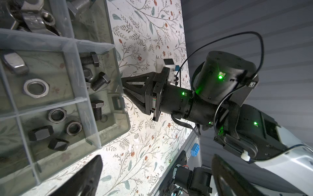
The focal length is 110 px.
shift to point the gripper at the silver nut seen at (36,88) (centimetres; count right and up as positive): [-16.5, 3.1]
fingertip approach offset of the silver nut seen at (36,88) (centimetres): 8.2
